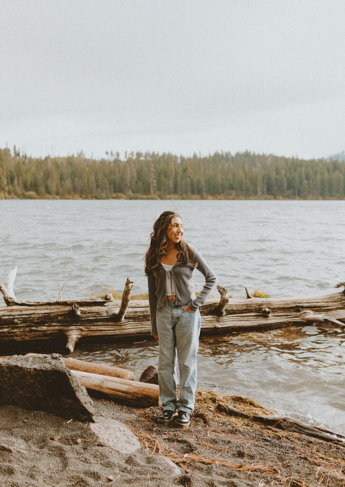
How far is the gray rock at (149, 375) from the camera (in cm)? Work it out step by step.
Opposite edges: (151, 365), (151, 383)
True size ≈ 26.8 cm
Apparent size = 383 − 365 = 18 px
Focal length ≈ 400 px
Distance from the camera = focal length × true size ÷ apparent size = 400 × 26.8 ÷ 18 = 595.6 cm
